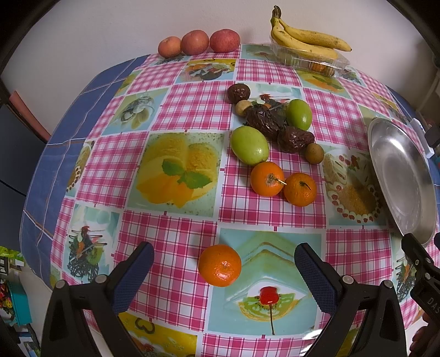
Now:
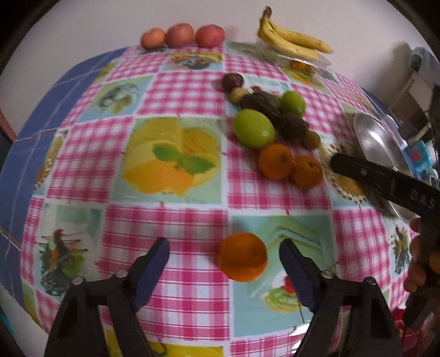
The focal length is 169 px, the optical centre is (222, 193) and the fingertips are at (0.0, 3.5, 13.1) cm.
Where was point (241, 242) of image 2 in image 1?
[217, 254]
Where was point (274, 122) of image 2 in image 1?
[274, 136]
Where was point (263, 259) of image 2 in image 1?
[236, 270]
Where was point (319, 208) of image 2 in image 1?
[311, 226]
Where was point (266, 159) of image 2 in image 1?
[256, 177]
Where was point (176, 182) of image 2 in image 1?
[178, 195]
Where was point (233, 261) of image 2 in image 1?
[208, 268]
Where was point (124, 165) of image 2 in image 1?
[138, 177]
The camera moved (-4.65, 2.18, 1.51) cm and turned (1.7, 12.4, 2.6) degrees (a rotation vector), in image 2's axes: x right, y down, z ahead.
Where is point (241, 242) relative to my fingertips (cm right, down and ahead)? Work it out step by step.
In image 1: (217, 254)
Lens distortion: small
Without the rotation = (217, 254) rotated by (-1.7, -12.4, -2.6) degrees = (182, 263)
Parallax in x = 182 - 241 = -59 px
Pixels from centre = 182 - 222 = -40 px
Depth = (focal length × move right - pixels from centre × move ahead) / parallax = (169 × (-4.65) - (-40) × 1.51) / (-59) = (-785.85 - (-60.4)) / (-59) = -725.45 / (-59) = 12.3 cm
Right of the camera = (x - centre x) × depth / focal length = (241 - 222) × 12.3 / 169 = 1.4 cm
Down from the camera = (y - centre y) × depth / focal length = (242 - 193) × 12.3 / 169 = 3.6 cm
Offset = (right, down, depth) - fingertips = (1.4, 3.6, 12.3) - (0.0, 3.5, 13.1) = (1.4, 0.1, -0.8) cm
Would closing now pinch that exact spot? yes
